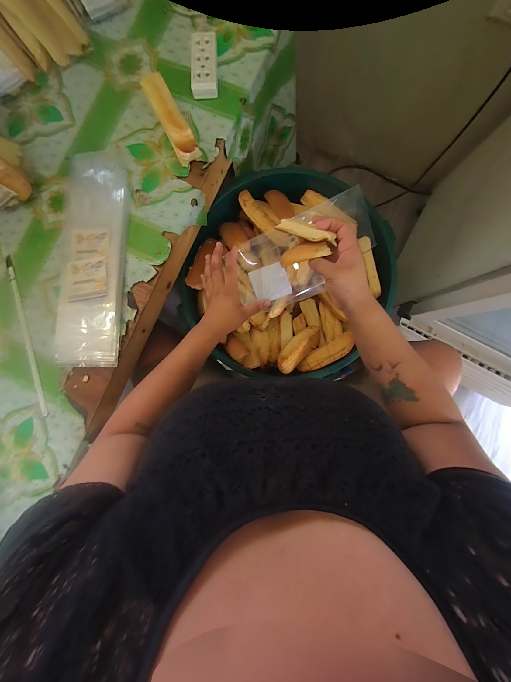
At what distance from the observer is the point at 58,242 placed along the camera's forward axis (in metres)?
0.44

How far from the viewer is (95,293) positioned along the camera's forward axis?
411 mm

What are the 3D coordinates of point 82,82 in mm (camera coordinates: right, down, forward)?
(-329, -490, 464)

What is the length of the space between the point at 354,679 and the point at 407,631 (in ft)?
0.11

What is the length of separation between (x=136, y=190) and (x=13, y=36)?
0.31m

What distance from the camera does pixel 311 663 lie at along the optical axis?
118mm

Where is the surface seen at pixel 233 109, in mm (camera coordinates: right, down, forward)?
(-39, -411, 435)

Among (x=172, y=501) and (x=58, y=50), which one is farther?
(x=58, y=50)

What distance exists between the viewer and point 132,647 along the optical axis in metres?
0.12

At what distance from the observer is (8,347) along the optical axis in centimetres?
43.9

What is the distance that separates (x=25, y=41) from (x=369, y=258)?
2.375 feet

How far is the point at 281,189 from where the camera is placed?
1.773 feet

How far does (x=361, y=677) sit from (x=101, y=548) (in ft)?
0.50

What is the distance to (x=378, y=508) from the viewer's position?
0.525ft

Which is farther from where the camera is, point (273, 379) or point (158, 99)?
point (158, 99)

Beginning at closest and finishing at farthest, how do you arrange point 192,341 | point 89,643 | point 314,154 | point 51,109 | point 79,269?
1. point 89,643
2. point 192,341
3. point 79,269
4. point 51,109
5. point 314,154

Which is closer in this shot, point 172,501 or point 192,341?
point 172,501

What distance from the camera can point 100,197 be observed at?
43.8 centimetres

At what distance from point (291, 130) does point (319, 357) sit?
630 millimetres

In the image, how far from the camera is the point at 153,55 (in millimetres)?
452

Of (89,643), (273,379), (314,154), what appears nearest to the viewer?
(89,643)

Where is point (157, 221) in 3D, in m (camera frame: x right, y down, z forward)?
(-0.170, -0.208, 0.427)

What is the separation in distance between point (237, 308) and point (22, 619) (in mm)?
337
